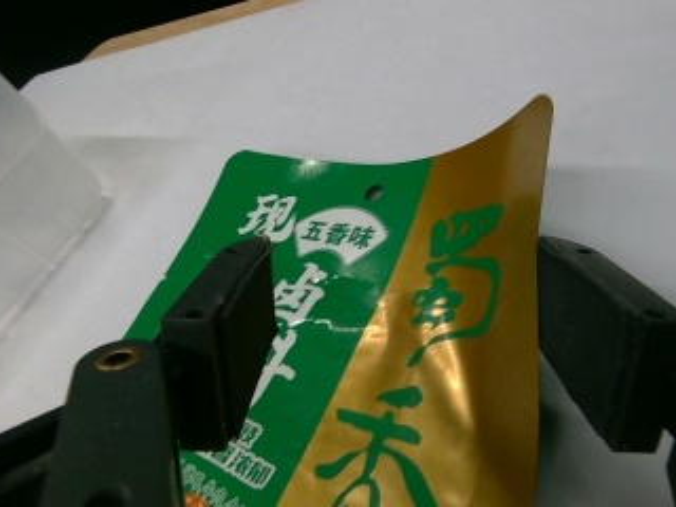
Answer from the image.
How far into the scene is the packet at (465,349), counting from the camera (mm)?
96
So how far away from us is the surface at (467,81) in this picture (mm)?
201
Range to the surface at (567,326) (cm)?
8.3
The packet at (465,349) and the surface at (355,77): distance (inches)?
7.4
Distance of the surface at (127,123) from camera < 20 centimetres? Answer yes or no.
no
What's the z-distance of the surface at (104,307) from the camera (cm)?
22.3
